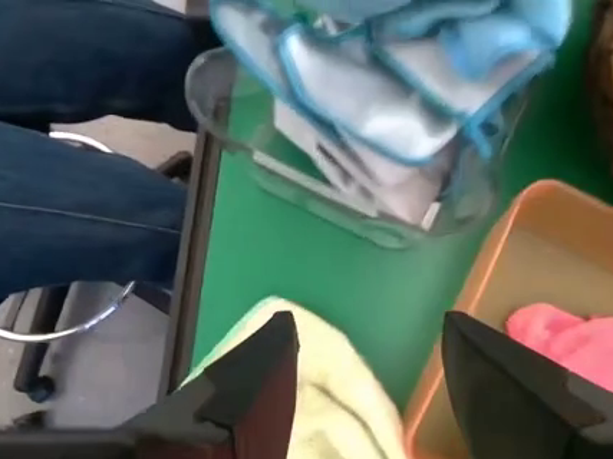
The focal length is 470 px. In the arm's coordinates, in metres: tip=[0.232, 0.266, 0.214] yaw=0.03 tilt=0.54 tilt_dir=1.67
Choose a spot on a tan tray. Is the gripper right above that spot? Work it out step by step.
Tan tray: at (570, 256)
Where the gripper would land: (356, 340)
Error right in the image ≈ 0.154 m
Error up in the image ≈ 0.060 m
Image right, in the arm's axes = (cos(yaw), sin(yaw)) = (cos(0.03), sin(0.03)) = (1.000, 0.030)
Image up, in the arm's axes = (-sin(yaw), cos(yaw)) = (-0.030, 1.000)
Move = error right × image right + error up × image up = 0.154 × (1.000, 0.030) + 0.060 × (-0.030, 1.000) = (0.152, 0.065) m
Target = tip + move = (0.232, 0.266) + (0.152, 0.065) = (0.384, 0.331) m
Length of the move = √(0.152² + 0.065²) = 0.165 m
Lined up (within 0.02 m)? 0.165 ≥ 0.02, so no
